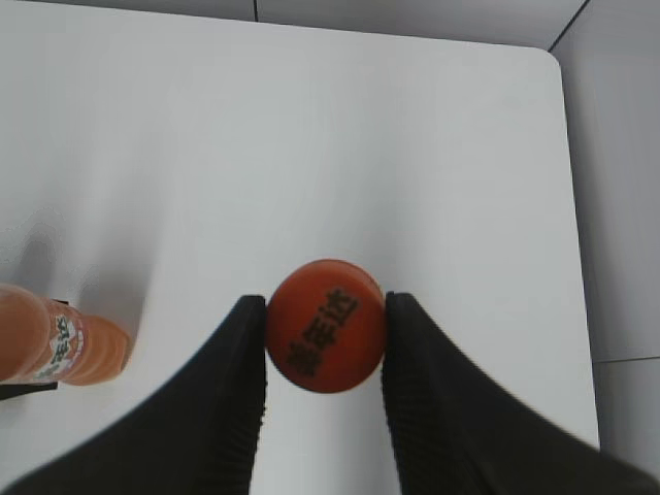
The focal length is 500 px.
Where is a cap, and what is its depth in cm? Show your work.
Location: (327, 325)
Opposite edges: (325, 259), (325, 393)
Apparent span = 393 - 259 = 134 px
Real span: about 3.1 cm
Depth = focal length * real span / apparent span = 500 * 3.1 / 134 = 11.6 cm
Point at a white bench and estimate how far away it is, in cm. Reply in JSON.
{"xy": [310, 135], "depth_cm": 55.1}
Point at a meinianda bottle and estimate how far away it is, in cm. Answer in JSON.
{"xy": [52, 345], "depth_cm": 30.6}
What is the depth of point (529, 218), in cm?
53.9
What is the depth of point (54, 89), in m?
0.55
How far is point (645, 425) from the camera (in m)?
0.50
